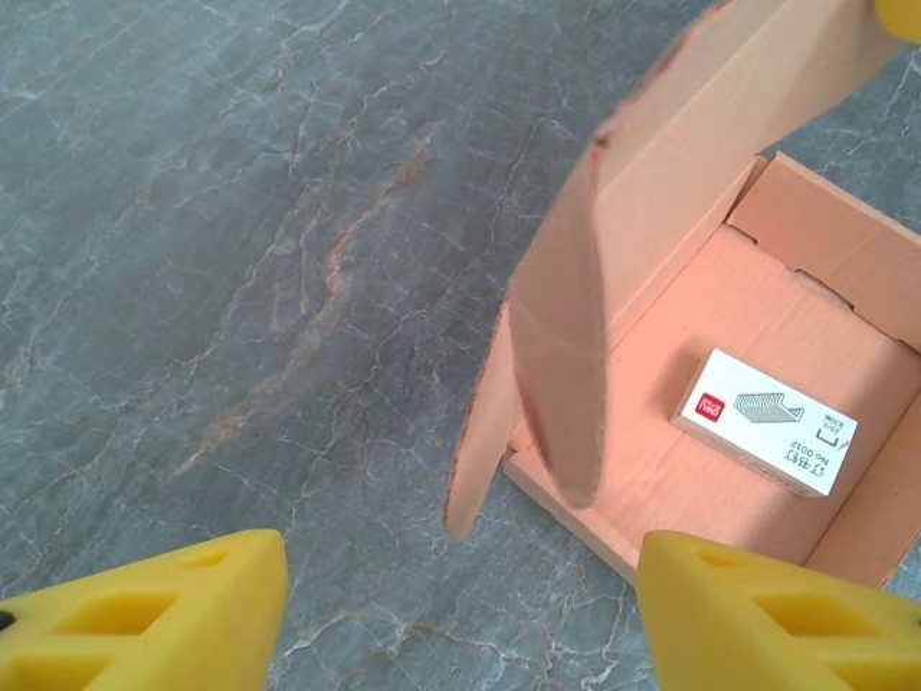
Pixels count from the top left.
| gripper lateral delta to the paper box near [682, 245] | right 8.1 centimeters |
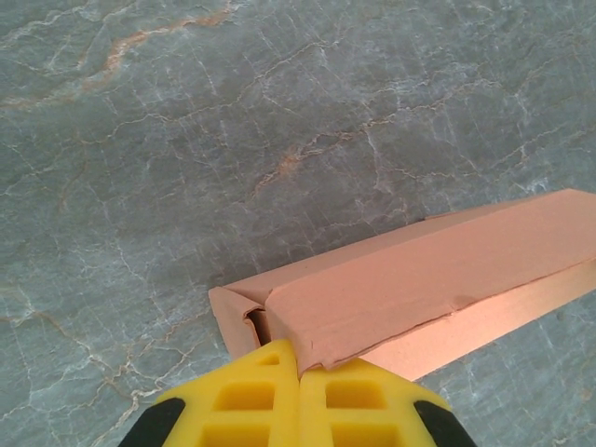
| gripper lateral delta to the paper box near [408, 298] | right 3.0 centimeters |
